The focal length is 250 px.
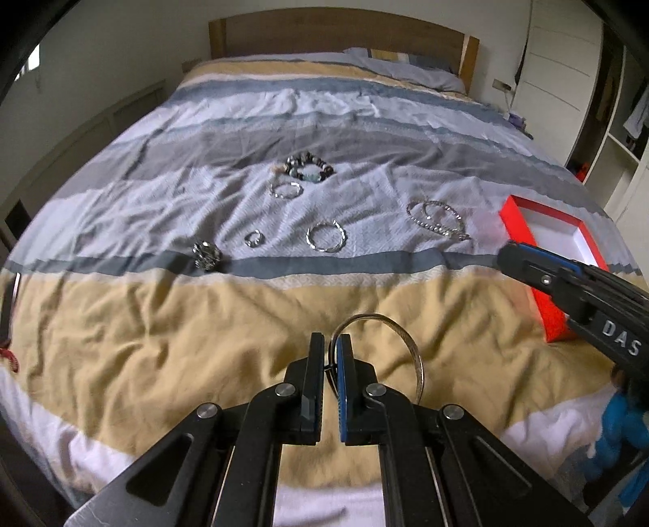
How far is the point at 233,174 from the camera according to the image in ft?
1.03

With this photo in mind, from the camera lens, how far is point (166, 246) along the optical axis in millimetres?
221

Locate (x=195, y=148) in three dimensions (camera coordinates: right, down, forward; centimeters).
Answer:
(-24.3, -23.0, 36.3)

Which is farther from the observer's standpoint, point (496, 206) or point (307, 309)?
point (496, 206)

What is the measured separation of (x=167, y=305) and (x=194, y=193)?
0.17 m

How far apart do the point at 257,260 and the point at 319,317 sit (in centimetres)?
8.1

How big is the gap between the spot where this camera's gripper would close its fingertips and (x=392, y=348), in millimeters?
69

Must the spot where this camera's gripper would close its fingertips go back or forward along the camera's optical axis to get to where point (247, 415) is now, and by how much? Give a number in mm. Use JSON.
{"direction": "back", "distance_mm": 72}

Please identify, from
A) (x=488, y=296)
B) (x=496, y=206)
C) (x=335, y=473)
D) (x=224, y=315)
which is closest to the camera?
(x=335, y=473)

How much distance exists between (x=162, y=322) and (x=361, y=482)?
0.20 metres

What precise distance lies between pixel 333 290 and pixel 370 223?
9.4 cm

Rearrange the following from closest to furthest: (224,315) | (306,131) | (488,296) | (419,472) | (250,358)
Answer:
(419,472), (250,358), (224,315), (488,296), (306,131)

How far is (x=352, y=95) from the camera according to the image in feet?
2.18

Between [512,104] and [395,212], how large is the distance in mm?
2192

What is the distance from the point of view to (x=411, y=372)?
6.40 inches

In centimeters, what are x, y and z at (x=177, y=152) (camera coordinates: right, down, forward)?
(-28.7, -23.3, 36.5)

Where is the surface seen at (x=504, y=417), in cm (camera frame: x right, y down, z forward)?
(13.5, 11.0, 13.5)

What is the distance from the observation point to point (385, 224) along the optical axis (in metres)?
0.26

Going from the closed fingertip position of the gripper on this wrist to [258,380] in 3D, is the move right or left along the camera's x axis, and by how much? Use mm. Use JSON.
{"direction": "left", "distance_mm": 48}

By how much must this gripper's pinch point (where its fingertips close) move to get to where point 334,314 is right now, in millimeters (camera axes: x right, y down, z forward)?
(4, -4, 66)

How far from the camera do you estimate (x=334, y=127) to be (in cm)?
42.9

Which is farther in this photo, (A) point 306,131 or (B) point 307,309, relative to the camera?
(A) point 306,131

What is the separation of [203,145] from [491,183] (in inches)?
20.77

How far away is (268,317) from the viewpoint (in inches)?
7.25

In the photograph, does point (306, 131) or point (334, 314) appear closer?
point (334, 314)

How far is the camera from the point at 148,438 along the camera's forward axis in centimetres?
12.1

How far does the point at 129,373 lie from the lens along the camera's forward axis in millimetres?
146
